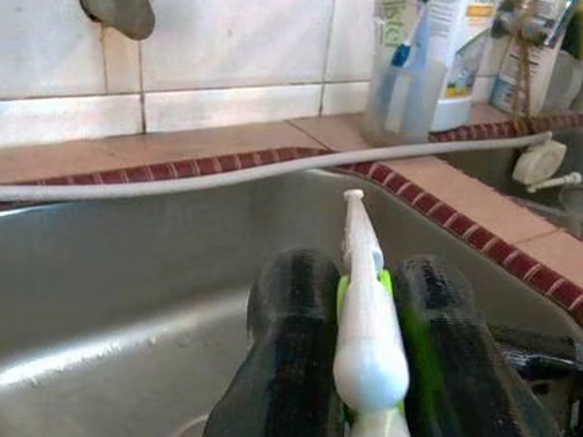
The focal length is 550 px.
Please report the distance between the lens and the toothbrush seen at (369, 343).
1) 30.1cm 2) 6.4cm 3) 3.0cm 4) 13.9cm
2) 6.4cm
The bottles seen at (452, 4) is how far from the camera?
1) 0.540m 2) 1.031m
1) 0.540m
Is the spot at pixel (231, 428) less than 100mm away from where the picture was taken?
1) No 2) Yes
2) Yes
